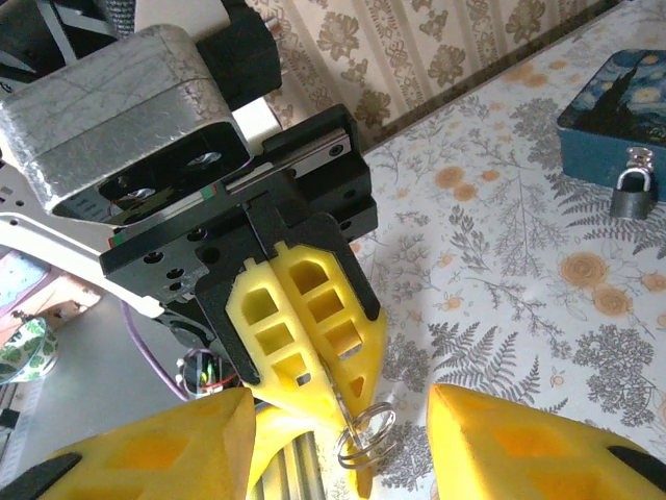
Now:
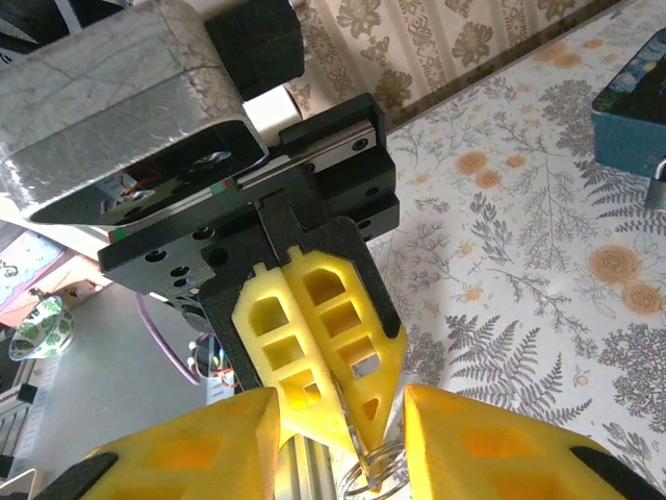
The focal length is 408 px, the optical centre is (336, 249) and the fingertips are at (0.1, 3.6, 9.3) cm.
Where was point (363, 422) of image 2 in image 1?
[351, 398]
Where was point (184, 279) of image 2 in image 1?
[179, 283]
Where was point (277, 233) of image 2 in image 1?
[264, 231]
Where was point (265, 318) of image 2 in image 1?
[257, 308]
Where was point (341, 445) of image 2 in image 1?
[331, 421]
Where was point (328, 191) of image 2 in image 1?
[309, 194]
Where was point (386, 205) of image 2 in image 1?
[364, 207]
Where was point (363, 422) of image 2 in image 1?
[351, 398]
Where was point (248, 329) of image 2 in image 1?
[241, 319]
